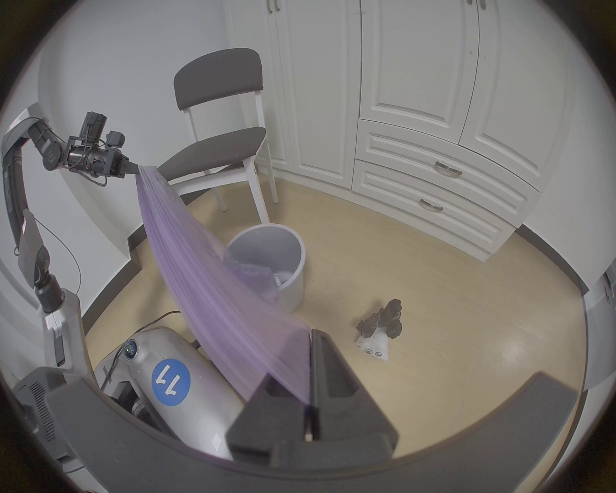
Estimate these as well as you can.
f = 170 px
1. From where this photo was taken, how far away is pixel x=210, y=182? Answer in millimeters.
436 mm
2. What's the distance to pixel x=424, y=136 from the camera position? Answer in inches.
18.2 in
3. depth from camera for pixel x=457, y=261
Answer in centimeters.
61.8 cm
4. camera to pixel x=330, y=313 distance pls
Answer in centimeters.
53.8 cm
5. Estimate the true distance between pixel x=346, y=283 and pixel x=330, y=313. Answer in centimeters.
13.0 cm
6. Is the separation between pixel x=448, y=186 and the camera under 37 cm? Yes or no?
No
